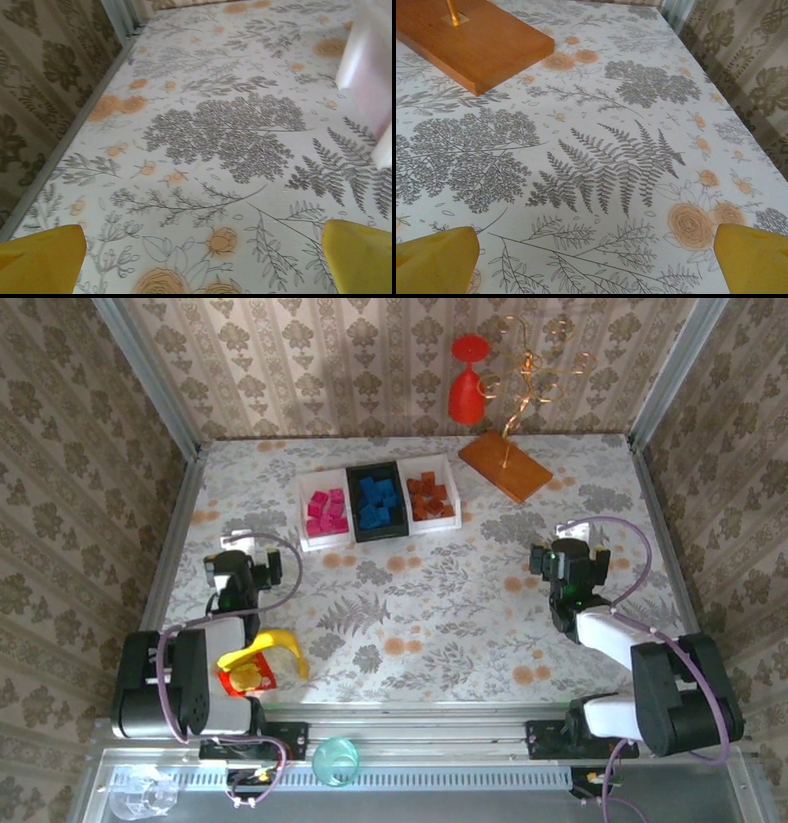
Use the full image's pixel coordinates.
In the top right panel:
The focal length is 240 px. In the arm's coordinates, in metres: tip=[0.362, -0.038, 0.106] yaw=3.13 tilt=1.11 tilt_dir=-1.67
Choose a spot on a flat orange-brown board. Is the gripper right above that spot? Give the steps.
Flat orange-brown board: at (476, 37)
Going straight down, the gripper lands at: (574, 279)
Error right in the image ≈ -0.126 m
Error up in the image ≈ 0.241 m
Image right, in the arm's axes = (cos(yaw), sin(yaw)) = (cos(3.13), sin(3.13)) = (-1.000, 0.012)
Image up, in the arm's axes = (-sin(yaw), cos(yaw)) = (-0.012, -1.000)
Move = error right × image right + error up × image up = -0.126 × (-1.000, 0.012) + 0.241 × (-0.012, -1.000) = (0.123, -0.243) m
New position = tip + move = (0.362, -0.038) + (0.123, -0.243) = (0.485, -0.281) m
Length of the move = √(0.123² + (-0.243)²) = 0.272 m
Lined up (within 0.02 m)? 0.272 ≥ 0.02, so no
